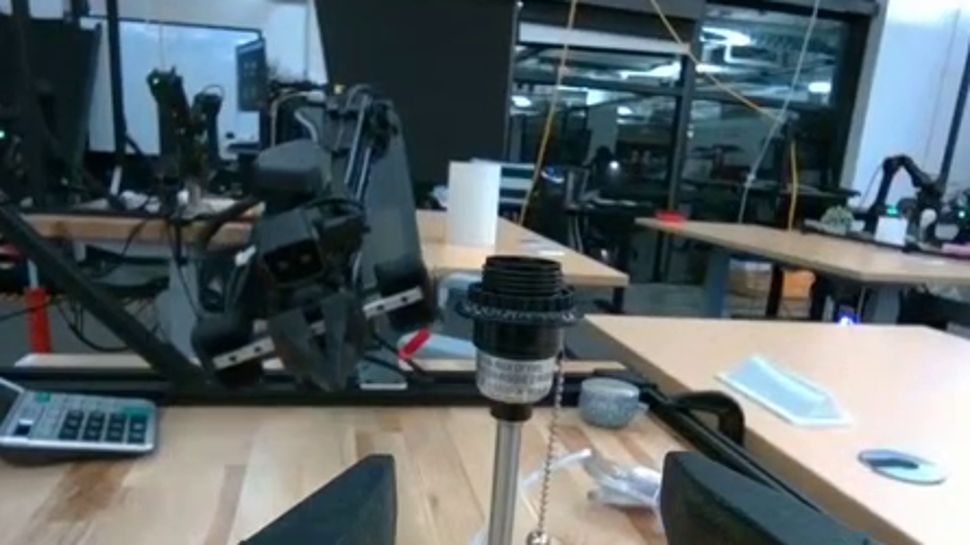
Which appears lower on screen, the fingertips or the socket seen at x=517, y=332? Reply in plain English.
The fingertips are lower in the photo.

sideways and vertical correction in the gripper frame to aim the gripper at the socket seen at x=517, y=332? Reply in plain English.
In the tool frame, pointing the fingers straight at the socket seen at x=517, y=332 calls for a shift of 0.1 in right and 1.3 in down.

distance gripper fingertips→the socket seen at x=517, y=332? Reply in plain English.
Straight-line range from the fingertips to the socket seen at x=517, y=332: 6.9 in.

